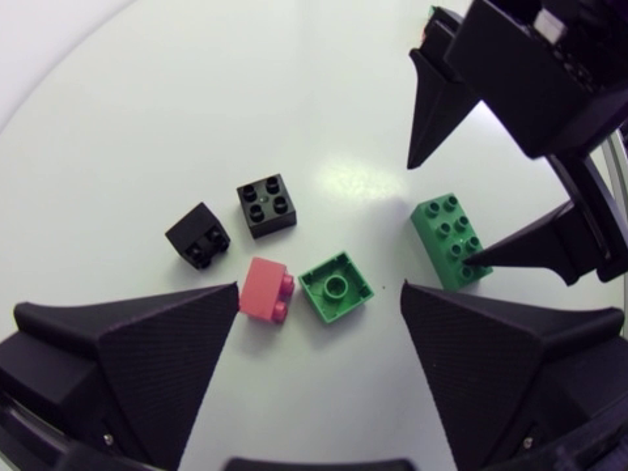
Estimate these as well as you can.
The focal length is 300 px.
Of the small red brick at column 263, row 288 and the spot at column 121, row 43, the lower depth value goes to the small red brick at column 263, row 288.
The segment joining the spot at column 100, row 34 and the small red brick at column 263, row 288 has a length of five hundred forty-eight millimetres.
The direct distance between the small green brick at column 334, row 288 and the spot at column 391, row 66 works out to two hundred forty-six millimetres.
